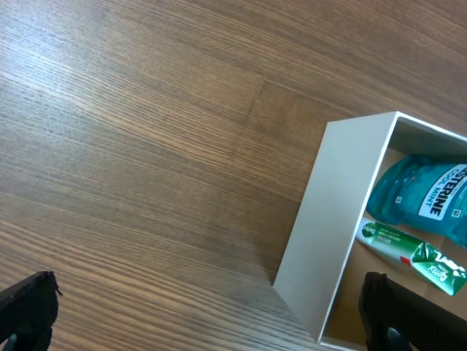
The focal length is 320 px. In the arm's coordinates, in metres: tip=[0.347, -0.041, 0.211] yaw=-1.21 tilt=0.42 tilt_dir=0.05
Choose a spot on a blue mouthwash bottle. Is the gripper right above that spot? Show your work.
Blue mouthwash bottle: at (455, 200)
Where the gripper would land: (178, 197)
Offset right in the picture ≈ 0.209 m
Offset up in the picture ≈ 0.009 m
Picture right, in the arm's axes = (cos(yaw), sin(yaw)) = (cos(-1.21), sin(-1.21)) = (0.353, -0.936)
Picture up, in the arm's axes = (-sin(yaw), cos(yaw)) = (0.936, 0.353)
Move = offset right × picture right + offset up × picture up = 0.209 × (0.353, -0.936) + 0.009 × (0.936, 0.353) = (0.082, -0.192) m
Goal = tip + move = (0.347, -0.041) + (0.082, -0.192) = (0.429, -0.233) m
Distance to move = √(0.082² + (-0.192)²) = 0.209 m
Lined up (within 0.02 m)? 0.209 ≥ 0.02, so no
